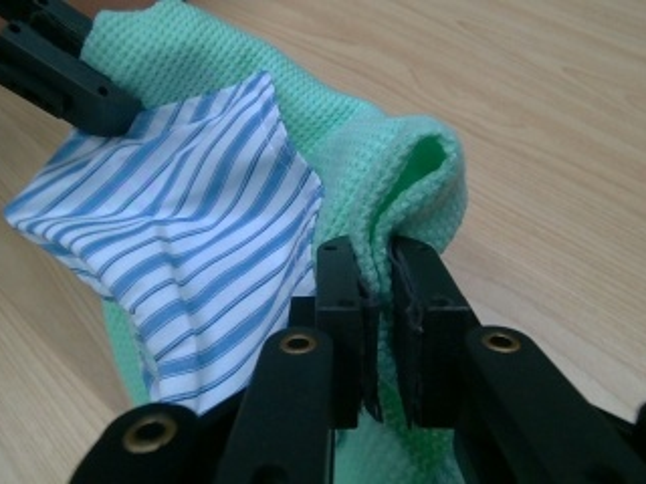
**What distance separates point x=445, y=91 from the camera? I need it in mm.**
257 mm

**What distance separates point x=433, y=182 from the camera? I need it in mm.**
94 mm

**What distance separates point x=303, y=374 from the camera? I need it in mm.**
61 mm

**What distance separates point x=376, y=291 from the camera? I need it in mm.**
91 mm

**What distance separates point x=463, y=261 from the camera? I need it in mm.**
197 mm

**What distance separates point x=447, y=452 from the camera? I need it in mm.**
85 mm

